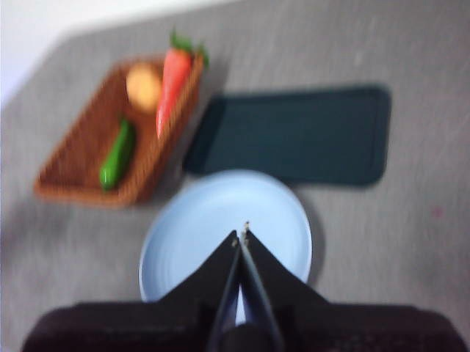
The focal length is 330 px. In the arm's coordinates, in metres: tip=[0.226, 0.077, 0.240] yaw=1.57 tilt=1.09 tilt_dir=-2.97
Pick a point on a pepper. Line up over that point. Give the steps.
Pepper: at (118, 155)
Going straight down, the gripper lands: below the image
Gap right in the image ≈ -0.245 m
Gap up in the image ≈ 0.278 m
Image right, in the arm's axes = (cos(yaw), sin(yaw)) = (cos(1.57), sin(1.57)) = (0.001, 1.000)
Image up, in the arm's axes = (-sin(yaw), cos(yaw)) = (-1.000, 0.001)
Move = gap right × image right + gap up × image up = -0.245 × (0.001, 1.000) + 0.278 × (-1.000, 0.001) = (-0.278, -0.245) m
New position = tip + move = (0.226, 0.077) + (-0.278, -0.245) = (-0.052, -0.168) m
Distance to move = √((-0.278)² + (-0.245)²) = 0.371 m
Lined up before the move (within 0.02 m)? 0.371 ≥ 0.02, so no
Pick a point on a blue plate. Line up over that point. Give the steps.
Blue plate: at (192, 243)
Going straight down, the gripper lands: below the image
Gap right in the image ≈ -0.135 m
Gap up in the image ≈ 0.141 m
Image right, in the arm's axes = (cos(yaw), sin(yaw)) = (cos(1.57), sin(1.57)) = (0.001, 1.000)
Image up, in the arm's axes = (-sin(yaw), cos(yaw)) = (-1.000, 0.001)
Move = gap right × image right + gap up × image up = -0.135 × (0.001, 1.000) + 0.141 × (-1.000, 0.001) = (-0.141, -0.135) m
New position = tip + move = (0.226, 0.077) + (-0.141, -0.135) = (0.085, -0.058) m
Distance to move = √((-0.141)² + (-0.135)²) = 0.195 m
Lined up before the move (within 0.02 m)? 0.195 ≥ 0.02, so no
